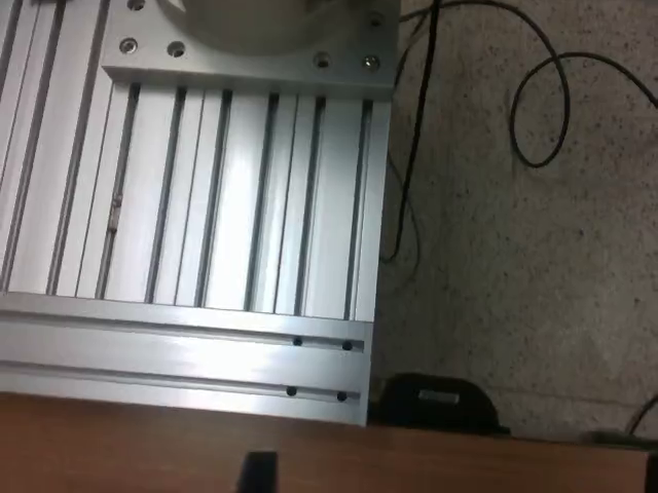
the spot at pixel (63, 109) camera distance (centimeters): 41
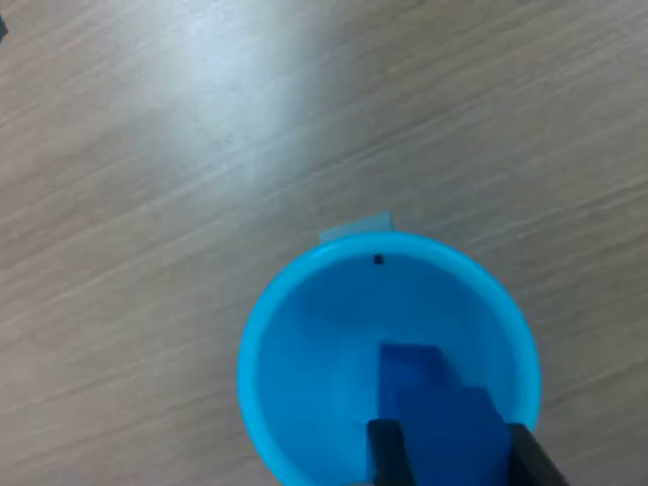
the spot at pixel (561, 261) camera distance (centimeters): 27
